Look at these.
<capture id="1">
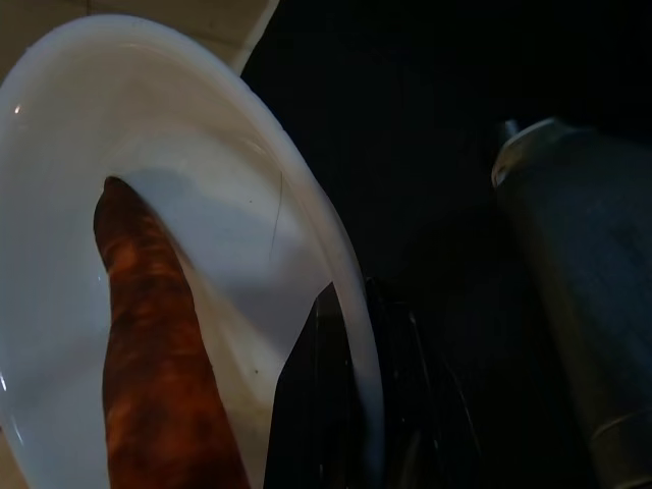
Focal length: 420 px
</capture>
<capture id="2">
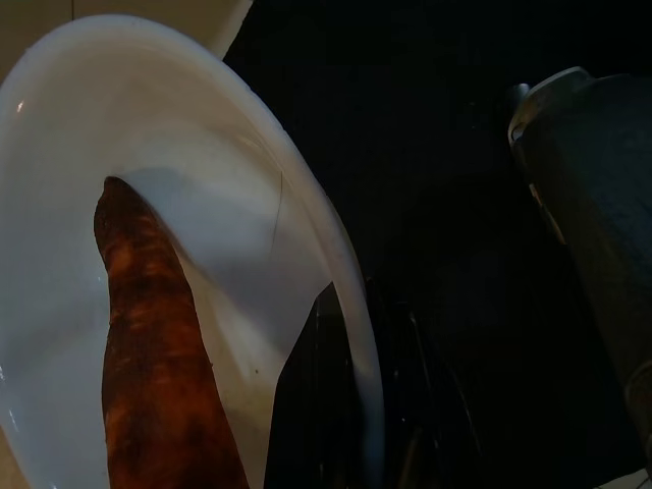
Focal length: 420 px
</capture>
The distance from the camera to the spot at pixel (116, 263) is thirteen centimetres.
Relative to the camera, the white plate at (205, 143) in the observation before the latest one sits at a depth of twelve centimetres.
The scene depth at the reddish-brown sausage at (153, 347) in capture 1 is twelve centimetres.
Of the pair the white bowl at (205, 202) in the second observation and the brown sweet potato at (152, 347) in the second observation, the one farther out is the white bowl.
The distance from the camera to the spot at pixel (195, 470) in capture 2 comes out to nine centimetres.
